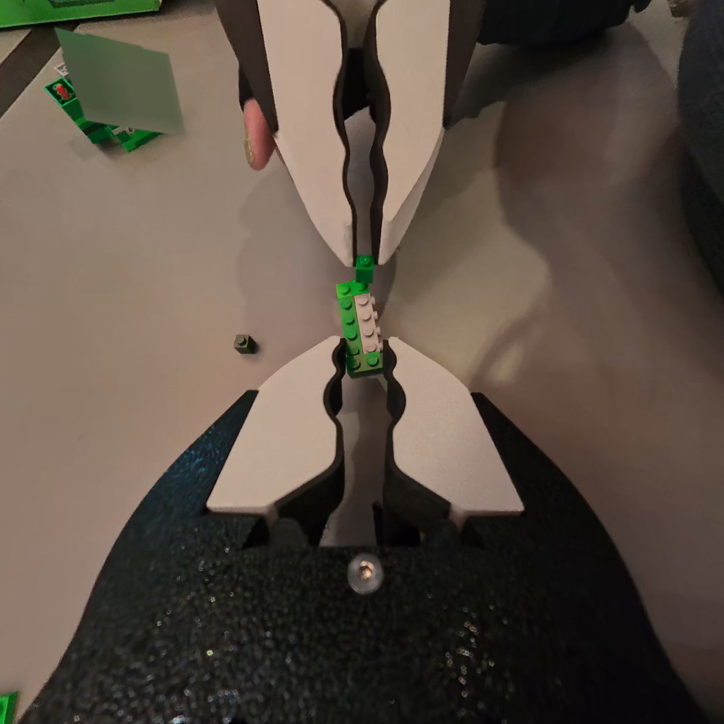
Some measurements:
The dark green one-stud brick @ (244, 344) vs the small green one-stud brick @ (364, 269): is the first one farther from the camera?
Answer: Yes
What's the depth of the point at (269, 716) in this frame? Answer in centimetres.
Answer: ~3.7 centimetres
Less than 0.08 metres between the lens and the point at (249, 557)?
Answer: Yes
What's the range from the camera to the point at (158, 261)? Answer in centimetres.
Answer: ~20.3 centimetres
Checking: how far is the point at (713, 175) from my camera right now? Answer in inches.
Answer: ~5.5 inches
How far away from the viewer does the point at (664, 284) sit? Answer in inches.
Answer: ~7.0 inches
